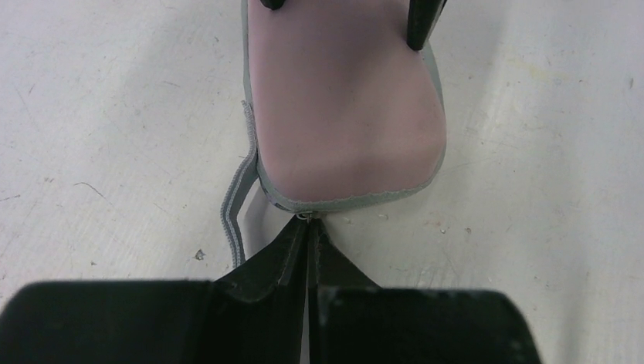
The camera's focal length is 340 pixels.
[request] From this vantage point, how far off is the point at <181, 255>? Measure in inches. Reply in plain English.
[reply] The z-distance from the camera to the point at <181, 255> is 6.1 in.
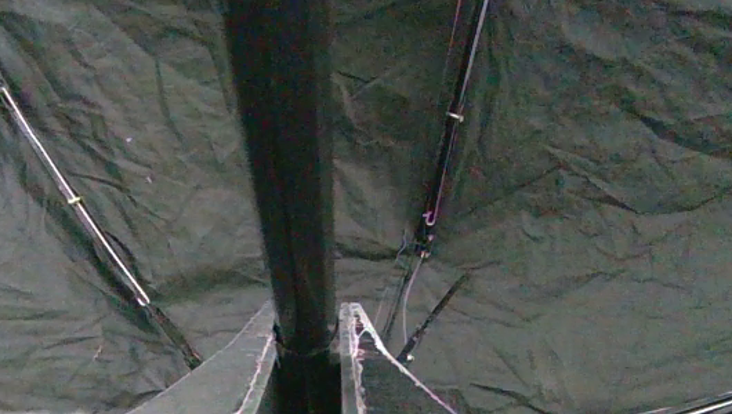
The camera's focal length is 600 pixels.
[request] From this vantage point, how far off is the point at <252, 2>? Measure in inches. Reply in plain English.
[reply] The z-distance from the camera to the point at <252, 2> is 2.1 in.
